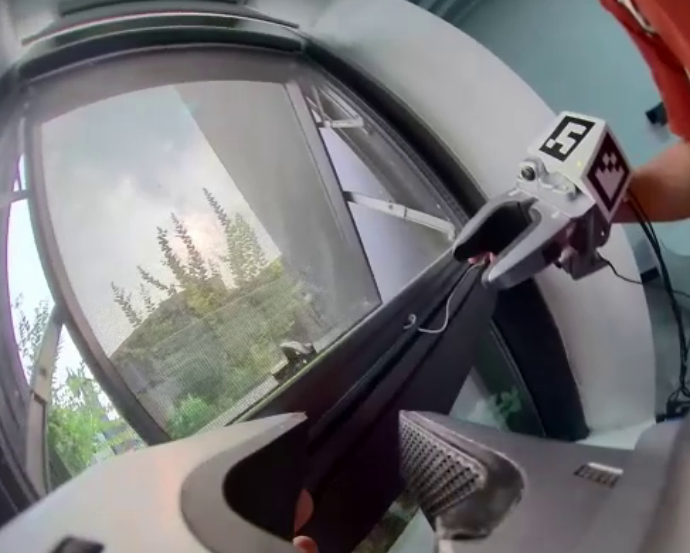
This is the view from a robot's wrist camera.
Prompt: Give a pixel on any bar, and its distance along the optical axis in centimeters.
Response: (391, 358), 16 cm

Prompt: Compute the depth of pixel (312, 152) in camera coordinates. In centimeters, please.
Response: Approx. 60 cm.

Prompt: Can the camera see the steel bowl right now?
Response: No.

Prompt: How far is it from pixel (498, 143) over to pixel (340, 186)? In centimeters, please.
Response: Approx. 41 cm.

